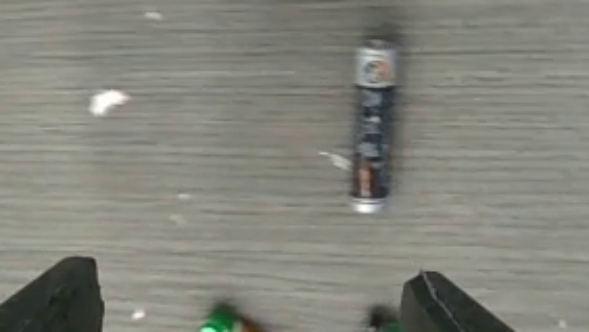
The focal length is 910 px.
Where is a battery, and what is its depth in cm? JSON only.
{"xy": [374, 57], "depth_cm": 22.1}
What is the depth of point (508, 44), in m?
0.215
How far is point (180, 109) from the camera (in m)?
0.239
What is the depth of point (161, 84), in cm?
23.8
